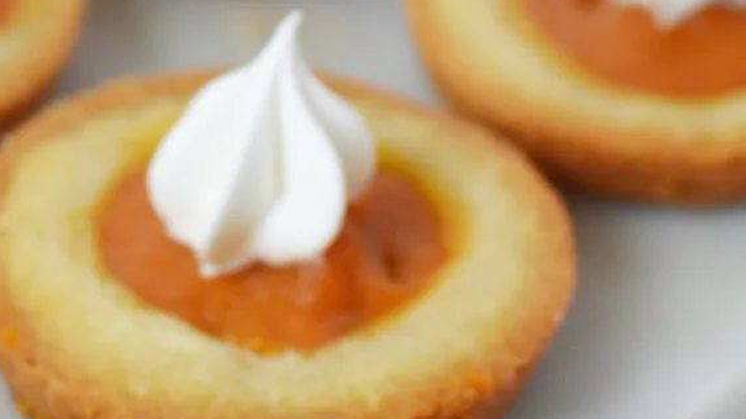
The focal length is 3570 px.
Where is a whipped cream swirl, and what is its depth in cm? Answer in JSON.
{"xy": [260, 164], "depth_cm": 39.7}
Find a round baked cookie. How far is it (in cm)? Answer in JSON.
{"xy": [240, 388], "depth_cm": 38.3}
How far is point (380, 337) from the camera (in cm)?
39.0
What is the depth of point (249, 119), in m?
0.401
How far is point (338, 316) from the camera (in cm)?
39.3
